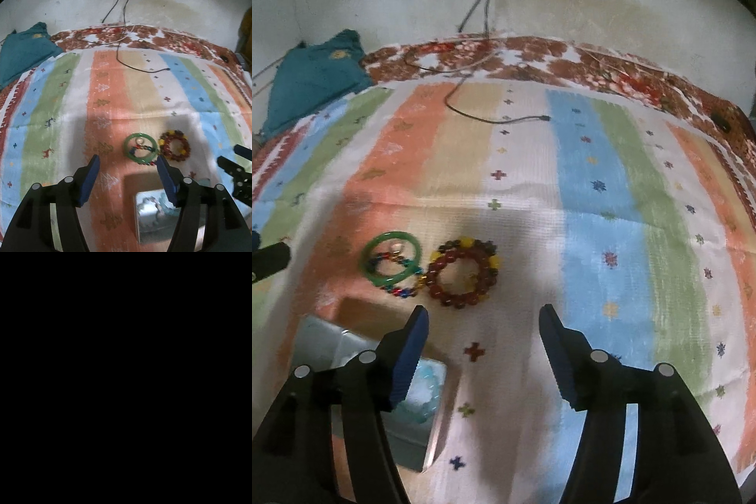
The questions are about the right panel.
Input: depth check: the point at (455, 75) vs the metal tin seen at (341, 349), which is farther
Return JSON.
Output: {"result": "point at (455, 75)"}
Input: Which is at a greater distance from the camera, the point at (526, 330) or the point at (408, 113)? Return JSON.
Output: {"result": "point at (408, 113)"}
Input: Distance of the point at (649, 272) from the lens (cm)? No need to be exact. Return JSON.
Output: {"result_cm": 26}
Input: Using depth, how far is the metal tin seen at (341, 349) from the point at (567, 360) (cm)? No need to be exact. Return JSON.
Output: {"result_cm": 23}
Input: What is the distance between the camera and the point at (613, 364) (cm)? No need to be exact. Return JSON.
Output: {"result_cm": 7}
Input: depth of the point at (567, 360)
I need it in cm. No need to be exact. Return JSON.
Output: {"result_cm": 8}
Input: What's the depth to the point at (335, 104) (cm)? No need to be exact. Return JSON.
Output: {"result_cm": 44}
